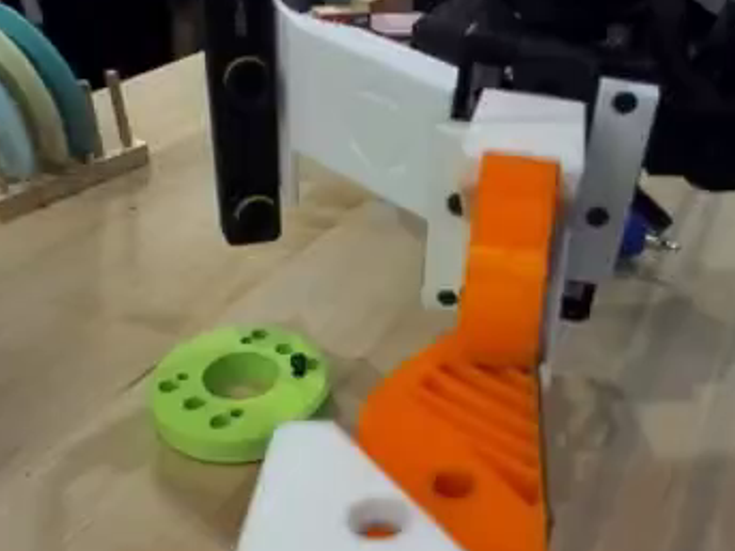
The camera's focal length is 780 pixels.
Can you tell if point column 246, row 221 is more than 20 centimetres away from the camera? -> yep
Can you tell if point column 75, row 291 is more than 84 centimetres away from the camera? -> nope
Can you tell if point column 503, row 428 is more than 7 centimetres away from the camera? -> yep
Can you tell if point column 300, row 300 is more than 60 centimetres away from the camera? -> nope
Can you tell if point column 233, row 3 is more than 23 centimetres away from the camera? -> yep
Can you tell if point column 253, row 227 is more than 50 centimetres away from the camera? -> nope
